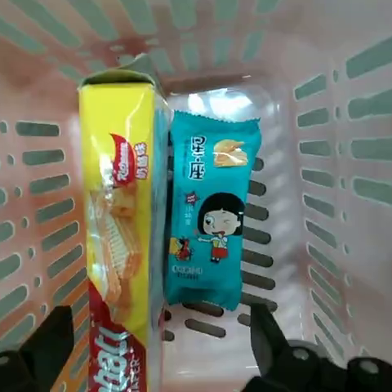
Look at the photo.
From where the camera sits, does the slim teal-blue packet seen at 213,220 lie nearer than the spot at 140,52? nope
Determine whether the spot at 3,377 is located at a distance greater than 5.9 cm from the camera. yep
